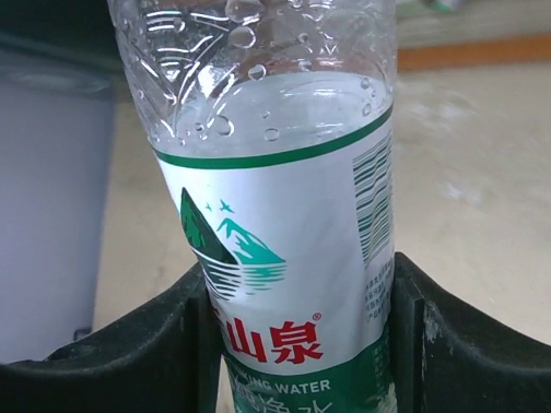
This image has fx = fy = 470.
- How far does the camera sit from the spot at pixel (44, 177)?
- 80.6 centimeters
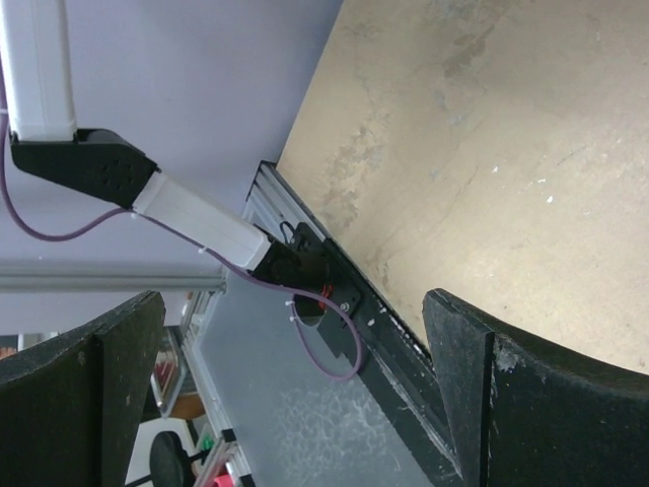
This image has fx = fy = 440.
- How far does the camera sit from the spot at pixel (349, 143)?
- 70.3 centimeters
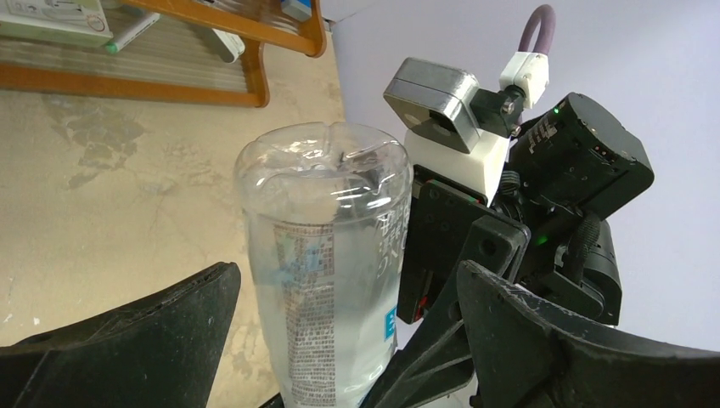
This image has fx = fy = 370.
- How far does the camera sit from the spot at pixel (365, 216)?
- 11.6 centimeters
